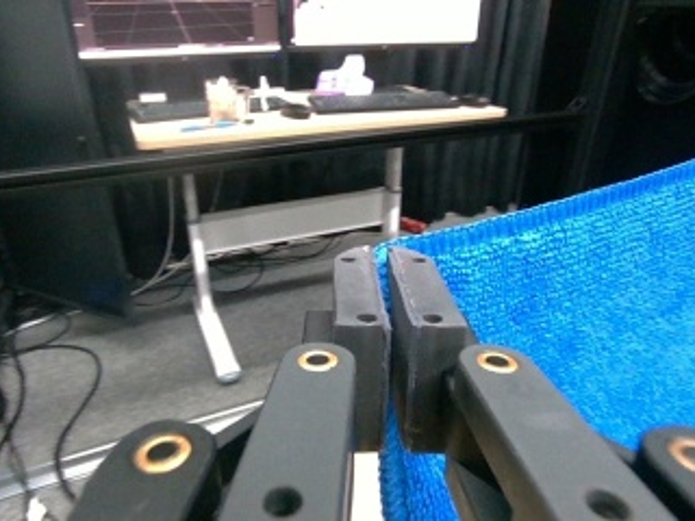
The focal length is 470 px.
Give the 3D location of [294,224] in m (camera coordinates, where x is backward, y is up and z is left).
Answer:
(-1.690, 0.129, 0.192)

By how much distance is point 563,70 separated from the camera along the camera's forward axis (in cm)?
129.6

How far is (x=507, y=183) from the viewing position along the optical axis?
270.2 cm

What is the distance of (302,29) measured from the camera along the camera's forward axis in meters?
1.441

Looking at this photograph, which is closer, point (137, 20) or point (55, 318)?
point (137, 20)

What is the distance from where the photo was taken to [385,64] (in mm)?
1813

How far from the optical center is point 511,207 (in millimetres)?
2756

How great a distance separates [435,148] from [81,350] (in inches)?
70.10

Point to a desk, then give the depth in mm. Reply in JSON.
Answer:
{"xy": [307, 118], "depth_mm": 1212}

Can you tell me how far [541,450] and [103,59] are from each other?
4.633 feet

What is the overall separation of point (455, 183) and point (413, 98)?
46.12 inches

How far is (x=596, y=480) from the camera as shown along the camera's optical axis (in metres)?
0.051

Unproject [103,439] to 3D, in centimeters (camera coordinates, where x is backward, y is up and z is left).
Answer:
(-120.7, -46.9, 64.1)

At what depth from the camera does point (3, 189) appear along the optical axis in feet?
2.536

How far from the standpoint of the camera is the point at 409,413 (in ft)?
0.265

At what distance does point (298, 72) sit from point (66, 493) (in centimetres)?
155.2

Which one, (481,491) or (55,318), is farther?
(55,318)

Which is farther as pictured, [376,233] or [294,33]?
[376,233]
